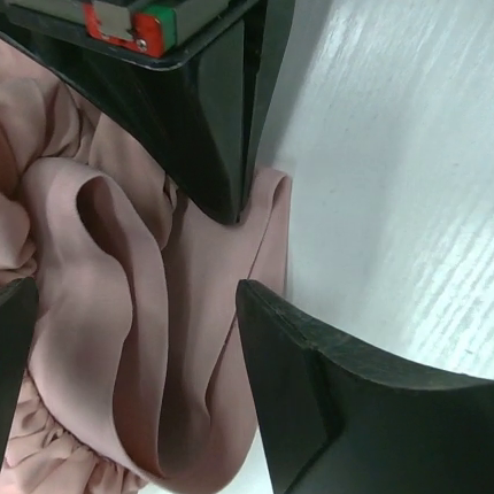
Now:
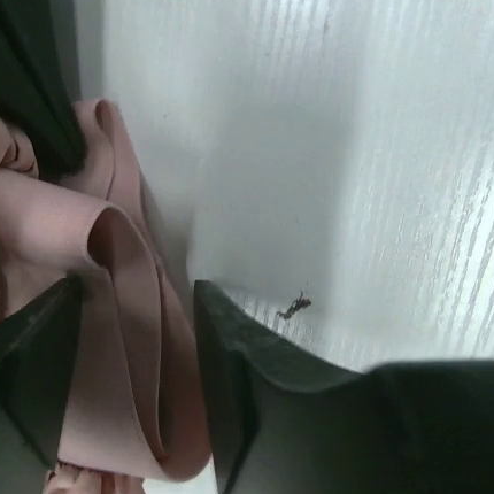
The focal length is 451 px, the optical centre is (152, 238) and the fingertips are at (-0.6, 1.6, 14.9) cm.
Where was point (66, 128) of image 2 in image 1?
[245, 185]
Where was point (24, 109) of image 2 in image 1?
[228, 163]
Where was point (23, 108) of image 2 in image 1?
[228, 162]
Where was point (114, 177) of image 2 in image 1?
[263, 239]
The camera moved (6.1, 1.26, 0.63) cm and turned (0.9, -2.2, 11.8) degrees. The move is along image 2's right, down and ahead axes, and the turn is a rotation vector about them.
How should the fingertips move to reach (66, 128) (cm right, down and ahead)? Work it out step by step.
In image 1: (245, 185)
Lens distortion: small
Without the rotation = (245, 185) rotated by (-0.9, 2.2, -11.8) degrees = (251, 172)
Disparity in x = 251 - 66 = 185 px
Pixels from centre = 251 - 152 = 99 px
Depth = (focal length * move right - pixels from centre * move ahead) / disparity = (451 * 6.1 - 99 * 0.63) / 185 = (2751.1 - 62.37) / 185 = 2688.73 / 185 = 14.5 cm
Right of the camera = (x - centre x) * depth / focal length = (66 - 152) * 14.5 / 451 = -2.8 cm
Down from the camera = (y - centre y) * depth / focal length = (128 - 238) * 14.5 / 451 = -3.5 cm
From the fingertips = (right, down, depth) - fingertips = (-2.8, -3.5, 14.5) - (-0.6, 1.6, 14.9) = (-2.2, -5.1, -0.4) cm
Between the fingers? no
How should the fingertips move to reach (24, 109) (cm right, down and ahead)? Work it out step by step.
In image 1: (228, 163)
Lens distortion: small
Without the rotation = (228, 163) rotated by (-0.9, 2.2, -11.8) degrees = (229, 154)
Disparity in x = 229 - 24 = 205 px
Pixels from centre = 229 - 152 = 77 px
Depth = (focal length * move right - pixels from centre * move ahead) / disparity = (451 * 6.1 - 77 * 0.63) / 205 = (2751.1 - 48.51) / 205 = 2702.59 / 205 = 13.2 cm
Right of the camera = (x - centre x) * depth / focal length = (24 - 152) * 13.2 / 451 = -3.7 cm
Down from the camera = (y - centre y) * depth / focal length = (109 - 238) * 13.2 / 451 = -3.8 cm
From the fingertips = (right, down, depth) - fingertips = (-3.7, -3.8, 13.2) - (-0.6, 1.6, 14.9) = (-3.1, -5.4, -1.7) cm
Between the fingers? no
